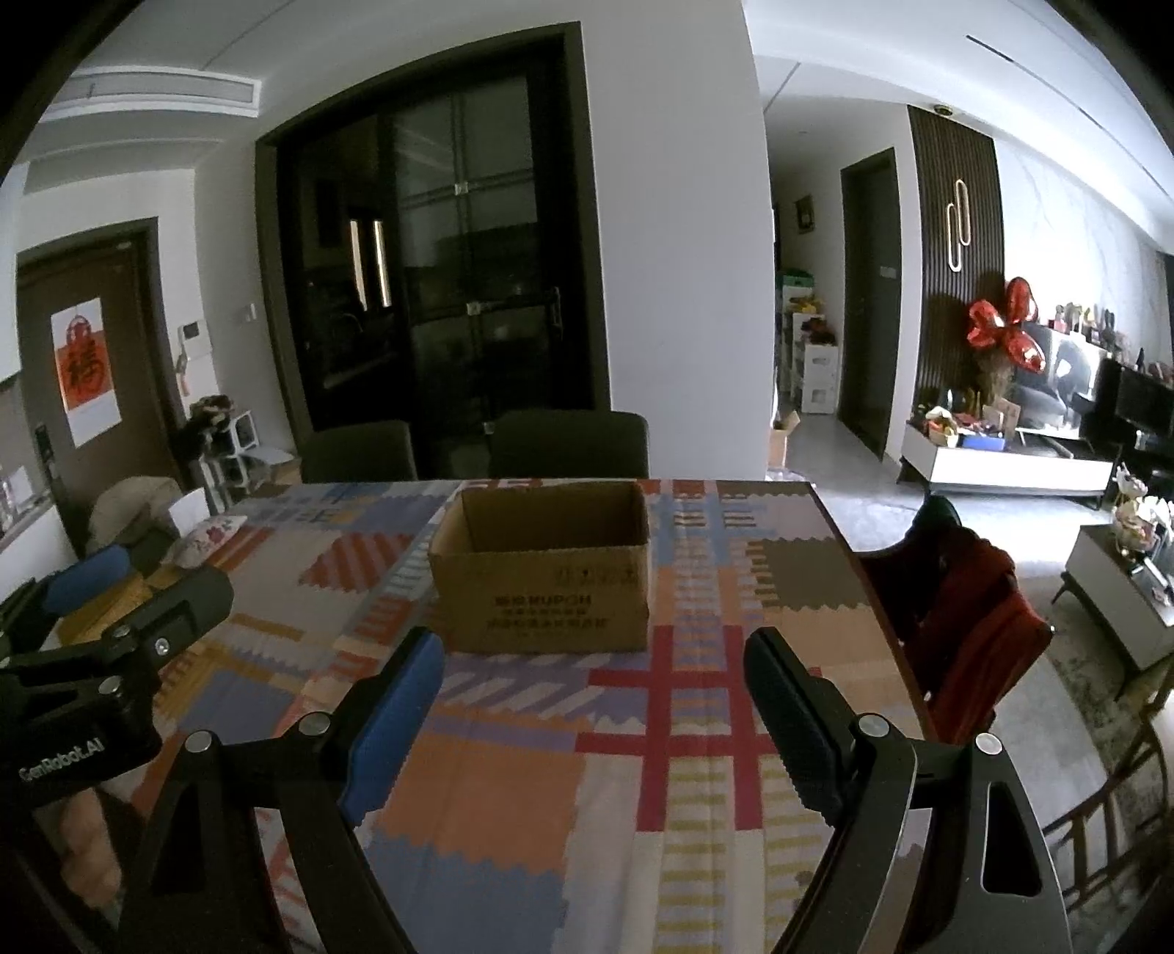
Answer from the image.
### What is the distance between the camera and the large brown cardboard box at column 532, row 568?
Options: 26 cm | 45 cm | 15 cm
45 cm

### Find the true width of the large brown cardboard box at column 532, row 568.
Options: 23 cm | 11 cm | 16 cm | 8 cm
23 cm

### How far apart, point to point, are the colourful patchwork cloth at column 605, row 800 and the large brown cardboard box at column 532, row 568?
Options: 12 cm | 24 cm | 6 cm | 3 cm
24 cm

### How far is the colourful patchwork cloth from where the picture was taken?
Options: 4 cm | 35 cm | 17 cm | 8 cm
35 cm

